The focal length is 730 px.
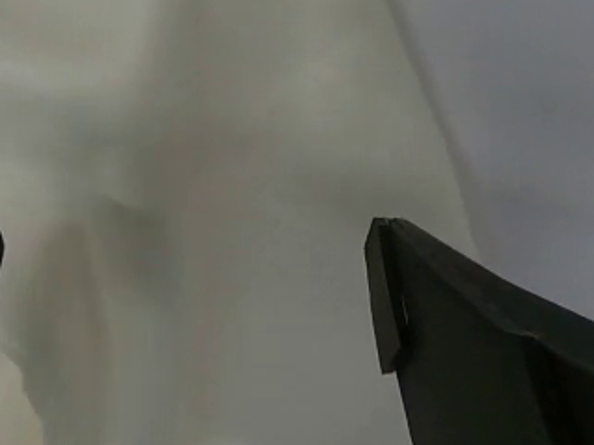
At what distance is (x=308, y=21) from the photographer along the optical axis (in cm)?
20.6

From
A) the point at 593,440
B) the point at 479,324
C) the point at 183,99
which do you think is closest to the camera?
the point at 593,440

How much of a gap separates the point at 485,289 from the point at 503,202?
0.396 ft

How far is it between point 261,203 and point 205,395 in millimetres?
61

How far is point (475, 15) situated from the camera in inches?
8.30

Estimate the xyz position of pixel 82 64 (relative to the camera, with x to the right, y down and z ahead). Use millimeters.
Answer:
(-59, -43, 192)

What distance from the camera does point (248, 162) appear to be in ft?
0.697

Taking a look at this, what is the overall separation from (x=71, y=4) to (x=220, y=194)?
6.9 cm

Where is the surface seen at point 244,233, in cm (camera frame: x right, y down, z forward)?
(-1.6, 0.3, 21.6)

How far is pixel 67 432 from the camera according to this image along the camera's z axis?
22.3 centimetres

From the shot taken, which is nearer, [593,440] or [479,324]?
[593,440]

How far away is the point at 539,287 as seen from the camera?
0.229 m

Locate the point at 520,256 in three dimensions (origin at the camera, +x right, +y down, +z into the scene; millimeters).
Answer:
(65, 9, 226)

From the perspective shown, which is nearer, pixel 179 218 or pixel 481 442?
pixel 481 442

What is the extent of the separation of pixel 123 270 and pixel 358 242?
0.228 ft

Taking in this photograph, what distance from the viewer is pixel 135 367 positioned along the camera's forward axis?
222 millimetres

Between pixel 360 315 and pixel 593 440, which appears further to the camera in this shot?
pixel 360 315

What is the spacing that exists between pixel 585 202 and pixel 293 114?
89 millimetres

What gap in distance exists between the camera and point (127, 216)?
21.1 cm

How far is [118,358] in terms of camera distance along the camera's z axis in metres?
0.221

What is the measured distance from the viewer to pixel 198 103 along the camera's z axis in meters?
0.208

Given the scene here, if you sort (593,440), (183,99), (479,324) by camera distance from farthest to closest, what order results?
(183,99) > (479,324) > (593,440)
